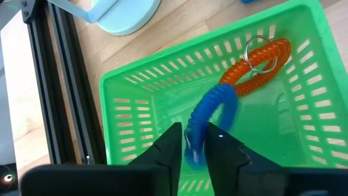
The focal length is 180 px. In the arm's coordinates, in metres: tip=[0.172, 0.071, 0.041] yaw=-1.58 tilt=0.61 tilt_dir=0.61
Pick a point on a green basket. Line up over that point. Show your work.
Green basket: pixel (131, 98)
Spot straight below the gripper: (191, 130)
Offset right in the image ~ -0.067 m
Offset up in the image ~ 0.027 m
Image right, in the arm's axes = (cos(yaw), sin(yaw)) = (cos(-1.58), sin(-1.58)) = (-0.009, -1.000)
Image up, in the arm's axes = (-sin(yaw), cos(yaw)) = (1.000, -0.009)
Move = offset right * image right + offset up * image up = -0.067 * (-0.009, -1.000) + 0.027 * (1.000, -0.009) = (0.028, 0.067) m
New position = tip + move = (0.172, 0.071) + (0.028, 0.067) = (0.200, 0.138) m
Length of the move = sqrt(0.028**2 + 0.067**2) = 0.073 m
Lined up before the move (within 0.02 m)? 0.073 >= 0.02, so no
